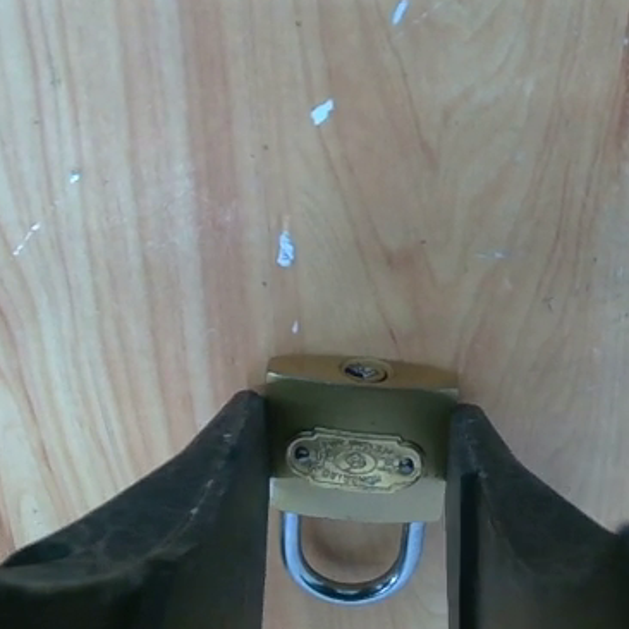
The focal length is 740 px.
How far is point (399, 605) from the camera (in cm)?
17.1
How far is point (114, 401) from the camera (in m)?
0.15
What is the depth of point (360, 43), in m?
0.12
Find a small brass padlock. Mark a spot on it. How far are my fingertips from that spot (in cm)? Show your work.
Where the fingertips would meet: at (361, 413), depth ≈ 14.9 cm
Small brass padlock: at (360, 409), depth ≈ 13.9 cm
Ahead = object depth − fingertip depth = 13.9 − 14.9 = -1.0 cm
Right of the fingertips ≈ 0.0 cm
Down from the fingertips ≈ -0.2 cm
Distance = √(ahead² + right² + down²) = √((-1.0)² + 0.0² + (-0.2)²) = 1.0 cm
